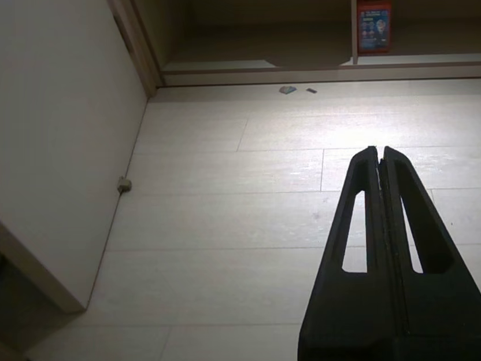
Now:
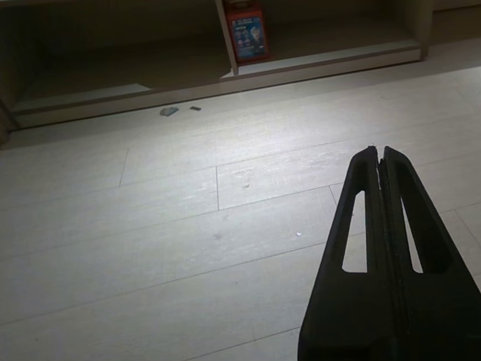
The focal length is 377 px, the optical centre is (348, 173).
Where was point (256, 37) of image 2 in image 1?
[380, 30]
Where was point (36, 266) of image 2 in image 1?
[162, 208]
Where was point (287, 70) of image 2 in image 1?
[405, 66]
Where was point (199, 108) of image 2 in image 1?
[315, 91]
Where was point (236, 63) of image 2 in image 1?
[357, 53]
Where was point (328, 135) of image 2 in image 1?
[437, 138]
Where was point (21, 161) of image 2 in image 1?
[162, 114]
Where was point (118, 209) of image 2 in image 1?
[233, 172]
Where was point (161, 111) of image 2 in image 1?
[281, 89]
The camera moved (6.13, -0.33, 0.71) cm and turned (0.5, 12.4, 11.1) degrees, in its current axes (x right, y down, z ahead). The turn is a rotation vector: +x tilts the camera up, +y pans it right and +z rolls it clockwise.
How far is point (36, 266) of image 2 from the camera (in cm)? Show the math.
Match in image 1: (162, 208)
Lens distortion: too large to triangulate
Estimated depth ≈ 90.2 cm
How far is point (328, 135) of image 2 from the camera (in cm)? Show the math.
Match in image 1: (437, 138)
Lens distortion: small
Corrected for the turn = (437, 138) rotated by (-0.5, -12.4, -11.1) degrees = (346, 134)
Shift in x = 346 - 328 = 18 px
Pixels from centre = 346 - 348 = -2 px
Depth = (focal length * move right - pixels from centre * move ahead) / shift = (377 * 6.13 - (-2) * 0.71) / 18 = (2311.01 - (-1.42)) / 18 = 2312.43 / 18 = 128.5 cm
